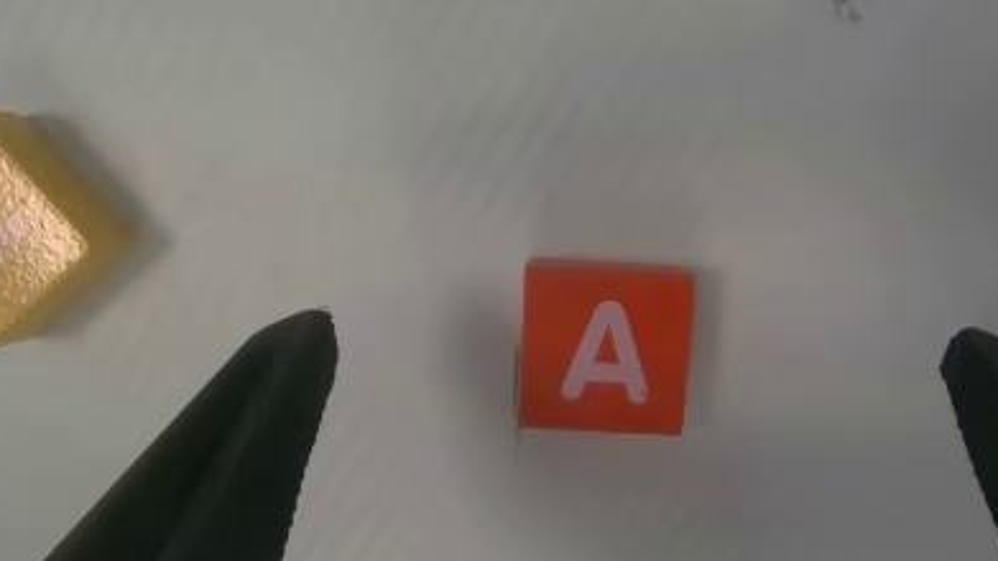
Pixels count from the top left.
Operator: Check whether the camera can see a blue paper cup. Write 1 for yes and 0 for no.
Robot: 0
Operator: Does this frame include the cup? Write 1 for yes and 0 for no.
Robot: 0
Operator: Confirm or deny: the tile at x=611, y=348 is wider than 40 millimetres. Write 1 for yes and 0 for no.
Robot: 0
